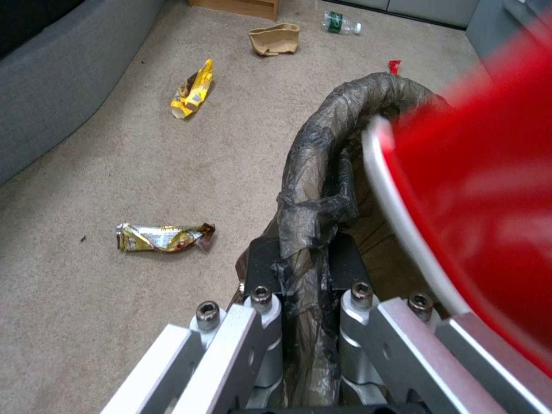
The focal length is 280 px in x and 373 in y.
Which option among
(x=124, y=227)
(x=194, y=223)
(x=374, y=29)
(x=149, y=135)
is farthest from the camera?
(x=374, y=29)

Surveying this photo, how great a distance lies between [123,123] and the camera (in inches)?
29.28

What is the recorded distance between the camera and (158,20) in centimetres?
106.8

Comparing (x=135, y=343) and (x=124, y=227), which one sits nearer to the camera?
(x=135, y=343)

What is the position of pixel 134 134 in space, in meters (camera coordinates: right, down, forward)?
(-0.367, -0.144, 0.725)

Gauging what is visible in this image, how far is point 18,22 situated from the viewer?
0.554m

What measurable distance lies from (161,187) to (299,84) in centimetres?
54.0

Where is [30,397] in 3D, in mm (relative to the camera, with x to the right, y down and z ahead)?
(-361, 208, 409)

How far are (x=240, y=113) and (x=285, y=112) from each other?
137mm

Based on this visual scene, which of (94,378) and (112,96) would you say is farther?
(112,96)

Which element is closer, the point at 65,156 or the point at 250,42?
the point at 65,156

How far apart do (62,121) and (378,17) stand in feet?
4.346

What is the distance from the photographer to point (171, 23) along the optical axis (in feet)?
3.501

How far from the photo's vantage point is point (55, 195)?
597mm

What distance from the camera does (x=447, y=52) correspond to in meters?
1.228

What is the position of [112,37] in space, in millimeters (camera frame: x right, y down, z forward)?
(-460, -363, 782)

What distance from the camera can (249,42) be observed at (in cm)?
106.8

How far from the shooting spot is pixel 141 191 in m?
0.631

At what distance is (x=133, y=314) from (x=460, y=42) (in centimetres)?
156.5

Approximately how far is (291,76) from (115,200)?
638 millimetres

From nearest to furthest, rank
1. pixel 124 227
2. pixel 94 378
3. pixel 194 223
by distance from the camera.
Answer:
pixel 94 378 → pixel 124 227 → pixel 194 223

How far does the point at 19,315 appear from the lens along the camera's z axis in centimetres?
46.3

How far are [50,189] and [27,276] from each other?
0.167 meters
